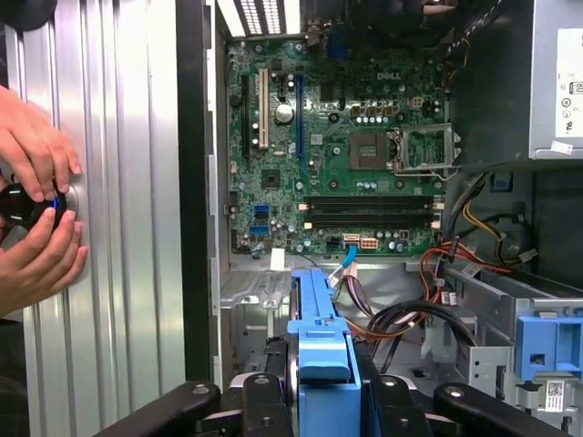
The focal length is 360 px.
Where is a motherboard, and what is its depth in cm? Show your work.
Position in the image: (342, 150)
Opposite edges: (229, 147), (454, 148)
Apparent size = √((454 - 229)² + (148 - 147)²) = 225 px
True size ≈ 24.8 cm
Distance = focal length × true size / apparent size = 360 × 24.8 / 225 = 39.7 cm
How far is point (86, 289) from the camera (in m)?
0.450
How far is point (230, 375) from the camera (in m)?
0.417
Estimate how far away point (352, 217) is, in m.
0.410
